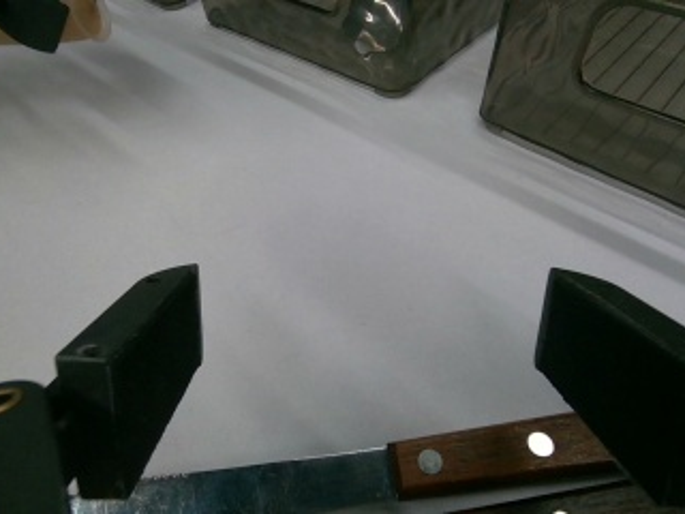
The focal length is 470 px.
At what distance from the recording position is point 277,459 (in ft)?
0.409

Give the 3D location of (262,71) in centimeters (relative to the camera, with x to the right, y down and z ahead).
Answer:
(-4.3, -9.9, 24.7)

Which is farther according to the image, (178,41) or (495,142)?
(178,41)

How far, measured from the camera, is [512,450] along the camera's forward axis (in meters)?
0.116

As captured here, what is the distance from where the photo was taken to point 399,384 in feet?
0.447

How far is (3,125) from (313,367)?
0.216 m

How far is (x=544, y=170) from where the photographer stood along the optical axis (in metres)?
0.190

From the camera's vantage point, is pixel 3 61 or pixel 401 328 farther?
pixel 3 61

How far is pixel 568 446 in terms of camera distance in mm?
116

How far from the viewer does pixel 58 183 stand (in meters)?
0.201

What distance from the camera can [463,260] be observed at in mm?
164

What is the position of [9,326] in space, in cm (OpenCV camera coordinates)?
(-11.5, 2.4, 15.5)

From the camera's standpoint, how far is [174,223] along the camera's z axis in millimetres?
181

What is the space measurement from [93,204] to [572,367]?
0.185m

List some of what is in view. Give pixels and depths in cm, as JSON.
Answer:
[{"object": "wood-handled knife", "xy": [501, 448], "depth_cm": 11.7}]

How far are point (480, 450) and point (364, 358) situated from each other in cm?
4.1

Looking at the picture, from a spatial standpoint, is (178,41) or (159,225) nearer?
(159,225)

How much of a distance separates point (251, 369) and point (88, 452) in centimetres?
8.3
